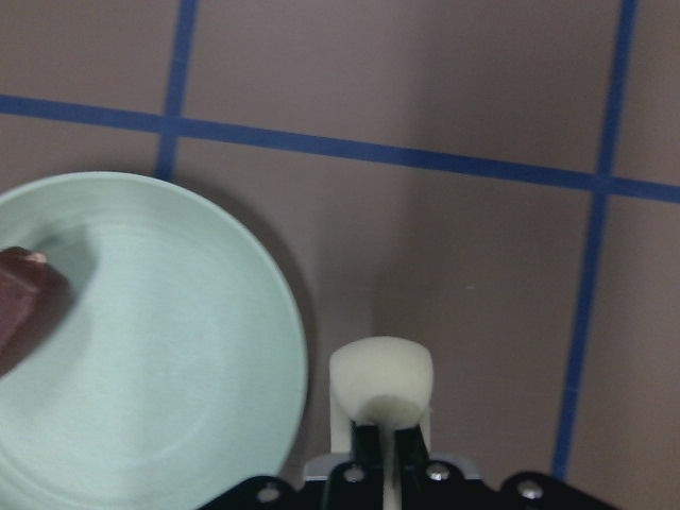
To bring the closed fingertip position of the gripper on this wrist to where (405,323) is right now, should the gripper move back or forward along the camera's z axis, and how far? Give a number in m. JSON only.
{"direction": "forward", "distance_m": 0.112}

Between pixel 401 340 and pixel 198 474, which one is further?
pixel 198 474

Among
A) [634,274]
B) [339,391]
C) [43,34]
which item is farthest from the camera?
[634,274]

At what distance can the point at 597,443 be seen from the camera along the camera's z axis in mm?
281

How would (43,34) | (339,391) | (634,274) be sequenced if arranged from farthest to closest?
(634,274)
(43,34)
(339,391)

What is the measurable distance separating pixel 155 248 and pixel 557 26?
251 millimetres

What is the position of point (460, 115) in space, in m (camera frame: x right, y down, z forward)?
(0.064, -0.077, 0.271)

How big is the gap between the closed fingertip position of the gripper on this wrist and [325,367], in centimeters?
11.3

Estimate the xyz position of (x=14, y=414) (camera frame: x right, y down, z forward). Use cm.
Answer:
(-17.4, 8.5, 25.7)

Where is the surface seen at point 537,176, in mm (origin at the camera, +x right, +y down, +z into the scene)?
(107, -43, 274)

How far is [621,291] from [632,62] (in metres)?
0.129

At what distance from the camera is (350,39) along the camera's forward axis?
0.874 ft

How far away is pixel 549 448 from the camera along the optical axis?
10.99 inches

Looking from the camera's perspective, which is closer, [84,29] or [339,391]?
[339,391]

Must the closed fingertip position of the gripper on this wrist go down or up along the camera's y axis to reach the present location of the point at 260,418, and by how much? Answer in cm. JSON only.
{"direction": "down", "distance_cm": 2.9}

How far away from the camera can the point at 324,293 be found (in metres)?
0.270

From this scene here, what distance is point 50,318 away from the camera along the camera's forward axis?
0.793 ft

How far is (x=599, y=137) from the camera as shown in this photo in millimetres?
275

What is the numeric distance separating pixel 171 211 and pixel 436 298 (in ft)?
0.486

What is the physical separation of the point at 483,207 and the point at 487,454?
0.139 metres

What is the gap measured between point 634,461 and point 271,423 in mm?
210

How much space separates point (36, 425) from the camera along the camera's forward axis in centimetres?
25.8

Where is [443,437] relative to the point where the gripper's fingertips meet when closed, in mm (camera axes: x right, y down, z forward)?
(44, 44, 115)

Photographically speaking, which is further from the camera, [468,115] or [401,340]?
[468,115]

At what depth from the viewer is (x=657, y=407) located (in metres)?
0.282

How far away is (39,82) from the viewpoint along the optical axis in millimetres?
258

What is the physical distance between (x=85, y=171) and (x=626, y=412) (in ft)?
1.079
